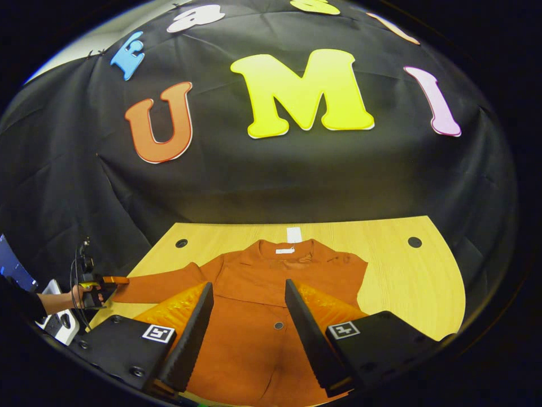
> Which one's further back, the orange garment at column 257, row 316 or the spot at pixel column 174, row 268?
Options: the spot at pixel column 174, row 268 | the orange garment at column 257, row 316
the spot at pixel column 174, row 268
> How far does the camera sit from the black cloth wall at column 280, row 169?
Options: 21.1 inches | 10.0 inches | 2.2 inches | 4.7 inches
21.1 inches
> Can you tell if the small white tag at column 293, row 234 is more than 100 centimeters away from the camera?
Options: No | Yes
No
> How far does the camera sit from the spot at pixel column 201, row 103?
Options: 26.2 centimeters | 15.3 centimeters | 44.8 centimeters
44.8 centimeters
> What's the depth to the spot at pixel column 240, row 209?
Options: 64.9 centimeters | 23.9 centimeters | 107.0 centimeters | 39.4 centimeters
64.9 centimeters
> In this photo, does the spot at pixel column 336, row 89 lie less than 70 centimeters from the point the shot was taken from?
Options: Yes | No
Yes
